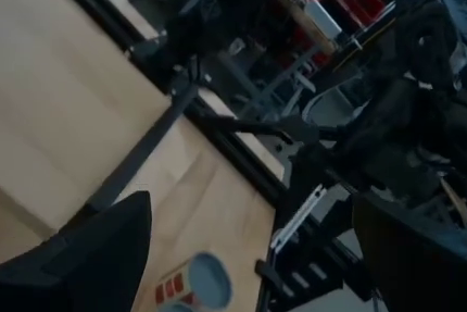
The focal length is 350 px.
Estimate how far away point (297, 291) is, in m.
0.773
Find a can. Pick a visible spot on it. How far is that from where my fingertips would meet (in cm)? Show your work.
Where the fingertips would meet: at (258, 210), depth ≈ 11.0 cm
Can: at (196, 285), depth ≈ 36.6 cm
Ahead = object depth - fingertip depth = 36.6 - 11.0 = 25.6 cm
Right of the fingertips ≈ -4.2 cm
Down from the fingertips ≈ 12.3 cm
Total distance = √(ahead² + right² + down²) = √(25.6² + (-4.2)² + 12.3²) = 28.7 cm
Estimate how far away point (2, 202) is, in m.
0.182
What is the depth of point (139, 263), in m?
0.094
